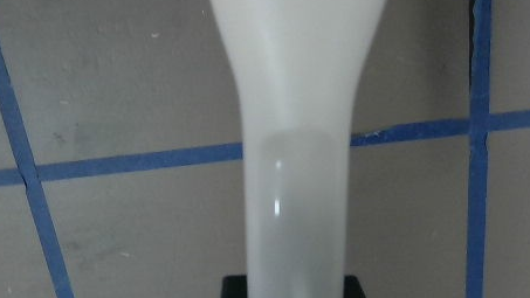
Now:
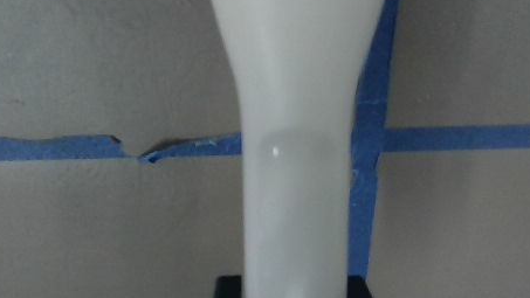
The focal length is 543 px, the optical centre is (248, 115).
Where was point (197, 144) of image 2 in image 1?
[366, 136]
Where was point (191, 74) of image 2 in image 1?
[364, 86]
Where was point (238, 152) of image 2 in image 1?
[392, 140]
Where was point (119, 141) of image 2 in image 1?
hidden
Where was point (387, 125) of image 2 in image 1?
[492, 112]
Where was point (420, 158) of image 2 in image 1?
[516, 134]
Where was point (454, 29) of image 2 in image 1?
[529, 42]
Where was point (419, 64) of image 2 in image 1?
[509, 67]
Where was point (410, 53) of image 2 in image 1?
[503, 60]
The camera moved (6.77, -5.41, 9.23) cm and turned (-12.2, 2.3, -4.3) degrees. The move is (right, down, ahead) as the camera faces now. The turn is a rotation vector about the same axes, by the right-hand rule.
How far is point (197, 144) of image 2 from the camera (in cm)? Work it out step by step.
In image 1: (366, 136)
Lens distortion: small
With the camera's turn undone = (366, 136) rotated by (12.2, -2.3, 4.3) degrees = (347, 28)
Disparity in x = 347 - 197 = 150 px
Pixels from centre = 347 - 248 = 99 px
Depth = (focal length * move right - pixels from centre * move ahead) / disparity = (543 * 6.77 - 99 * 9.23) / 150 = (3676.11 - 913.77) / 150 = 2762.34 / 150 = 18.4 cm
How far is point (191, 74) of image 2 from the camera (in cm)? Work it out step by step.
In image 1: (364, 86)
Lens distortion: small
With the camera's turn undone = (364, 86) rotated by (12.2, -2.3, 4.3) degrees = (351, -24)
Disparity in x = 351 - 191 = 160 px
Pixels from centre = 351 - 248 = 103 px
Depth = (focal length * move right - pixels from centre * move ahead) / disparity = (543 * 6.77 - 103 * 9.23) / 160 = (3676.11 - 950.69) / 160 = 2725.42 / 160 = 17.0 cm
